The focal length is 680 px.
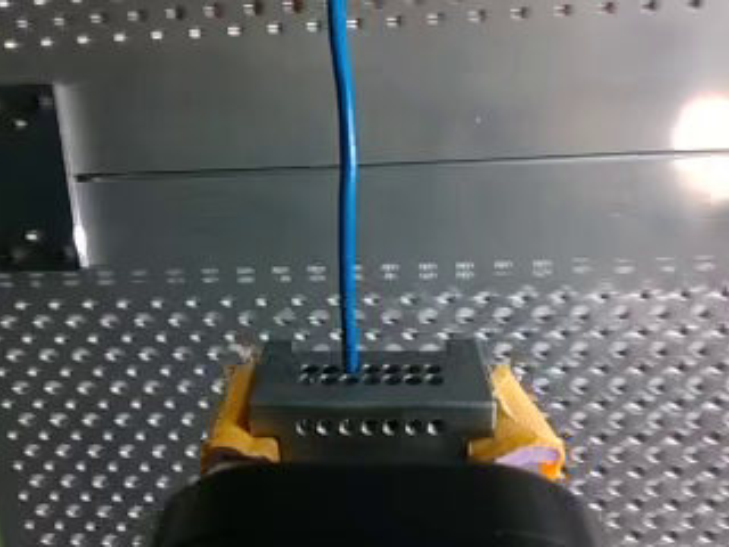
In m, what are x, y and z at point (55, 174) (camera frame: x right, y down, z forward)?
(-0.165, -0.053, 0.368)

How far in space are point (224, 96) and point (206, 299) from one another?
0.359 feet

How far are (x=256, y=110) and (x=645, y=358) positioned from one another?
24.3 cm

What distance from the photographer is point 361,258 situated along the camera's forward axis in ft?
1.207

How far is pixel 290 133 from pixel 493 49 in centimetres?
10.9

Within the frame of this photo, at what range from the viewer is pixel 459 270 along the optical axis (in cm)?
36.4

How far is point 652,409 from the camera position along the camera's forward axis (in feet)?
1.216

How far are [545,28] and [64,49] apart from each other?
243 mm

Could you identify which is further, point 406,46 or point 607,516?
point 607,516

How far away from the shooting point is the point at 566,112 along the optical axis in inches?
13.51

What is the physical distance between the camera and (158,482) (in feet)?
1.335

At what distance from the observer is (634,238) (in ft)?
1.157

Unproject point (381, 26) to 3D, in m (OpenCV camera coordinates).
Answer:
(0.008, -0.122, 0.342)

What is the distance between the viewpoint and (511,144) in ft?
1.144

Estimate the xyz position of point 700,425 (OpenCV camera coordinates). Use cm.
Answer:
(18.1, 8.2, 37.0)

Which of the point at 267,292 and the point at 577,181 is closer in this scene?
the point at 577,181

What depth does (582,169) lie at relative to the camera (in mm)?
348

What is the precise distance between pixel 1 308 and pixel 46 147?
0.099 meters

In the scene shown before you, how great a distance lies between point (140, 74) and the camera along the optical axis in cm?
35.7

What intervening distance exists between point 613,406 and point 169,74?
294 mm
